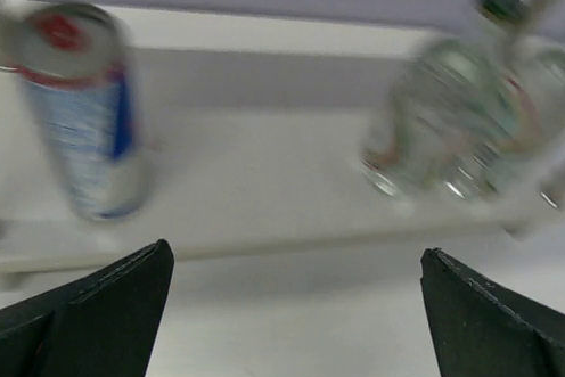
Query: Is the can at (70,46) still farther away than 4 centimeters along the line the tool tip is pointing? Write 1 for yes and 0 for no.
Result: 1
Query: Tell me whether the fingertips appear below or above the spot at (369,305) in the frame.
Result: above
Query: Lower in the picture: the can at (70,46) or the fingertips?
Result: the fingertips
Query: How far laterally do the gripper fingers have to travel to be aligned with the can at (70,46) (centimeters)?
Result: 10.6 centimeters to the left
